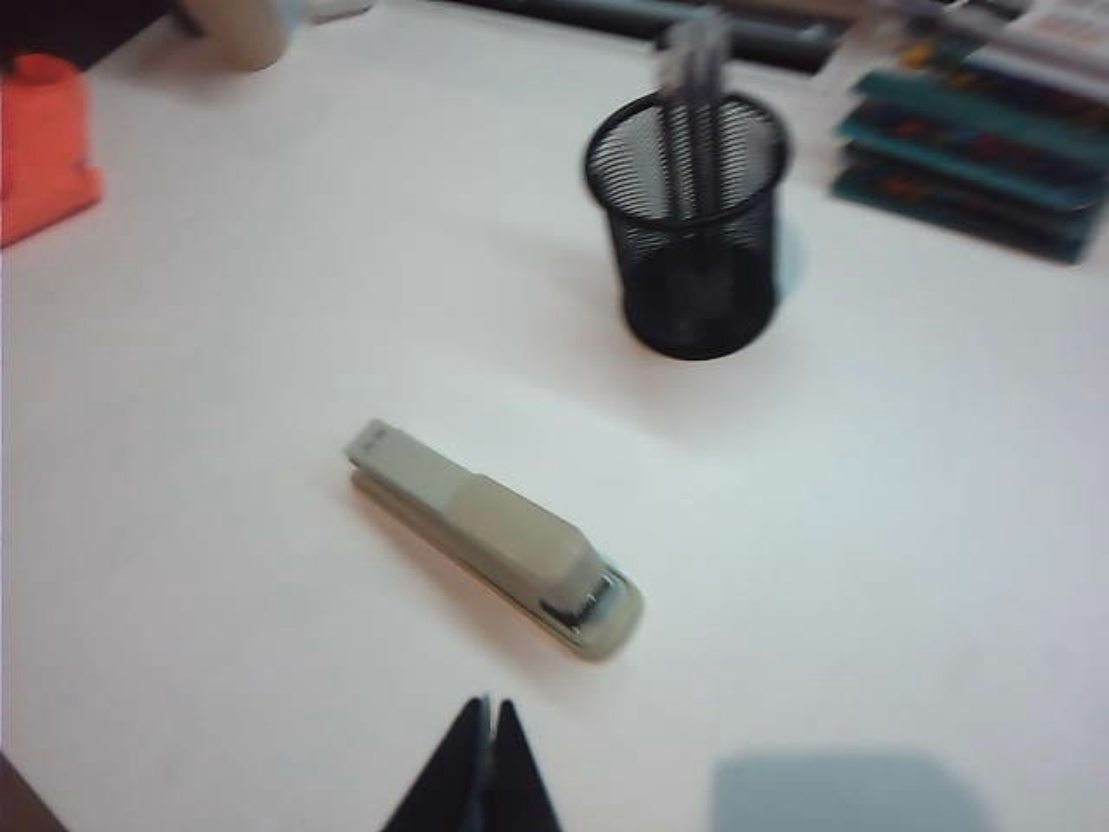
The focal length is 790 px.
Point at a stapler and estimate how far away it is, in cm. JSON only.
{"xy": [494, 539], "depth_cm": 30.9}
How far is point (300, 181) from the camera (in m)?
0.550
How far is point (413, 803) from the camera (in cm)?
8.0
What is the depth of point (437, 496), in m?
0.335
